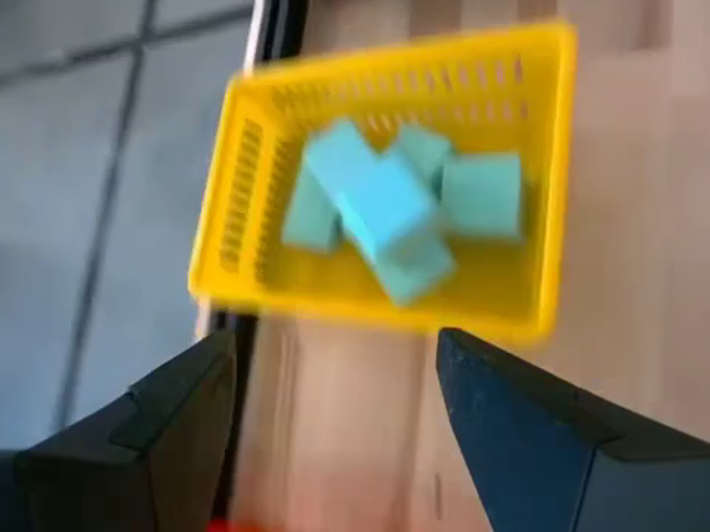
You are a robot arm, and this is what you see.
> nearest to the jaws — the yellow bin near (478, 86) or the teal foam cube near (408, 274)?
A) the yellow bin B) the teal foam cube
B)
> Estimate depth: the teal block near (481, 189).
A) 11.4 centimeters B) 6.6 centimeters C) 19.6 centimeters
C)
> How far left or right of the fingertips is the teal block near (481, 189)?
A) right: 6.5 centimeters B) left: 6.5 centimeters
A)
